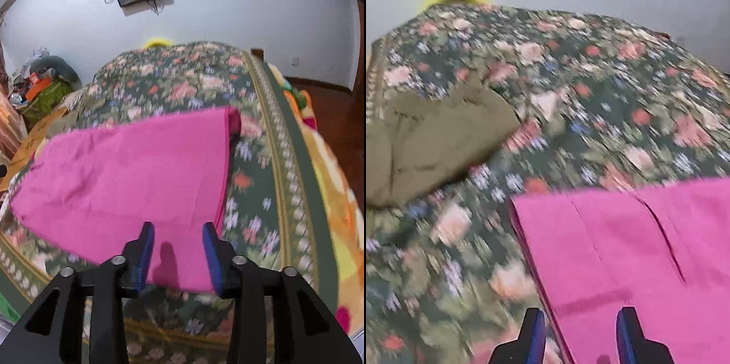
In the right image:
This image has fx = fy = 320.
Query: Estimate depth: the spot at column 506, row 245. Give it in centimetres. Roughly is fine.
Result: Depth: 24 centimetres.
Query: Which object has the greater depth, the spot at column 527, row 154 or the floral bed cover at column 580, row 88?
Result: I'd go with the floral bed cover at column 580, row 88.
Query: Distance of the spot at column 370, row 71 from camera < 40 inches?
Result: yes
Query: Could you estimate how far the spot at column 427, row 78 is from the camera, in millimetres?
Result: Close to 544 millimetres.
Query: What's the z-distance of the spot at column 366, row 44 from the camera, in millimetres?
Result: Somewhere near 1201 millimetres.
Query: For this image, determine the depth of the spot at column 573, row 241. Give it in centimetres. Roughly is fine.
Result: Looks like 21 centimetres.
